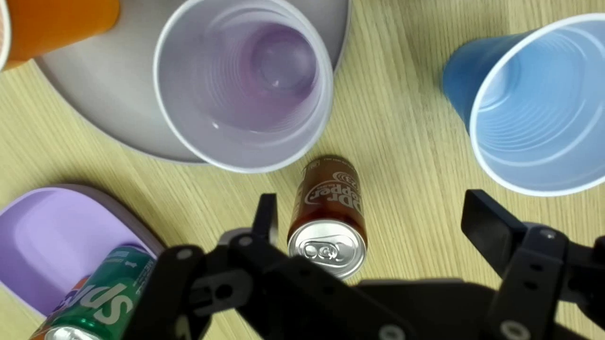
Do you have the purple cup in sight? Reply YES or NO.
Answer:
YES
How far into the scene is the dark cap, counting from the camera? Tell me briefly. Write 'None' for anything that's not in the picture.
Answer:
None
Check whether the distance from the camera to the spot at (x=194, y=165) exceeds 0.81 m. Reply YES or NO.
Answer:
NO
Point to the Dr Pepper can, then give the depth in metres. Write 'None' for anything that's not in the picture.
Answer:
(x=330, y=194), 0.25 m
